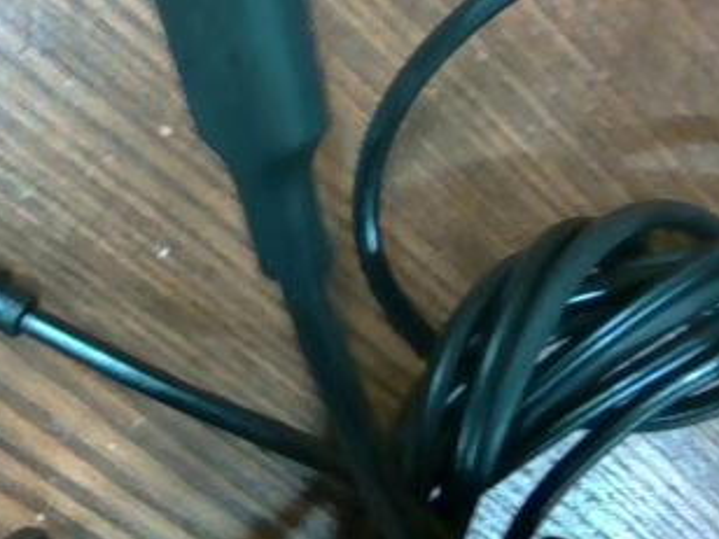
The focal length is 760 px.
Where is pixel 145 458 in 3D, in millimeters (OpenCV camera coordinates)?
(-29, 26, 101)

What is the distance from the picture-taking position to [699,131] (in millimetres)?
118

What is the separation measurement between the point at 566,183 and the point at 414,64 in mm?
31

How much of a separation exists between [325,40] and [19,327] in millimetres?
53

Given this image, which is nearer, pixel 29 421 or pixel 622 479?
pixel 29 421

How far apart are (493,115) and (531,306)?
0.098 feet

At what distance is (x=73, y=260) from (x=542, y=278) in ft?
0.194

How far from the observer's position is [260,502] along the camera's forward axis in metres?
0.106

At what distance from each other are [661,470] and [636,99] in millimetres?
59

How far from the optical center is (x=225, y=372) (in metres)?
0.102

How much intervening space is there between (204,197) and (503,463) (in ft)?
0.168

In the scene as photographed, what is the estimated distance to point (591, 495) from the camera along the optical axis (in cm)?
12.2

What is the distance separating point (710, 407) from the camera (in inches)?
4.04

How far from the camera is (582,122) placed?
0.112 m

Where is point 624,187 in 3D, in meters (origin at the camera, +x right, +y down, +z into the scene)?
(0.039, -0.012, 0.116)

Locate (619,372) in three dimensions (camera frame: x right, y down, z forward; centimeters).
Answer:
(3.3, 1.3, 9.8)

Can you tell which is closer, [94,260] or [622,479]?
[94,260]

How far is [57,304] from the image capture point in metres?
0.094

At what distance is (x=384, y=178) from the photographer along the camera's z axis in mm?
104

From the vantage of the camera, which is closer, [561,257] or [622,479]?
[561,257]

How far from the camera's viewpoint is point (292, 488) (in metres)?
0.107
